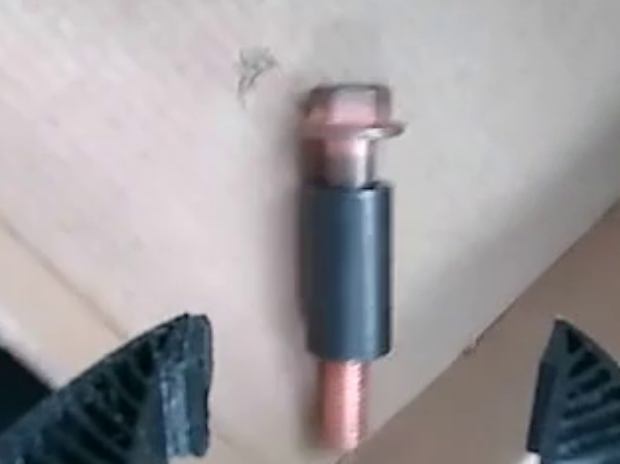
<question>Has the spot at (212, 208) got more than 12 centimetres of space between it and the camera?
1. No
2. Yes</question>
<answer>2. Yes</answer>
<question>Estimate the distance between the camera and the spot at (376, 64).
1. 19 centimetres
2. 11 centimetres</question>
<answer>1. 19 centimetres</answer>
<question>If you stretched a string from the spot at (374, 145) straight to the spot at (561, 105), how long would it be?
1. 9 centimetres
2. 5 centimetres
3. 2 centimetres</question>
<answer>2. 5 centimetres</answer>
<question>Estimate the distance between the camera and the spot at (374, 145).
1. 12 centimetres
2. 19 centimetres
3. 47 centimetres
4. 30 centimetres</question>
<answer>2. 19 centimetres</answer>
